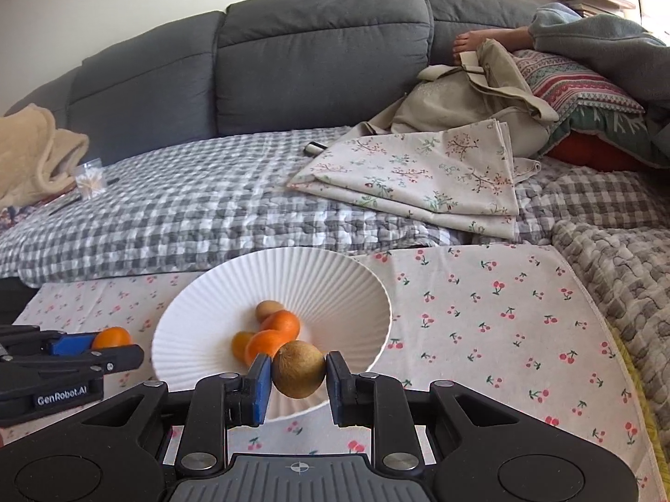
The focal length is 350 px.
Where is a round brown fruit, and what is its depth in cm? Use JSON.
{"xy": [299, 368], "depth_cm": 12.9}
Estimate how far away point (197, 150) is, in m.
0.781
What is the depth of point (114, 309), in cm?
41.3
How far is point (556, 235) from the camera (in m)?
0.337
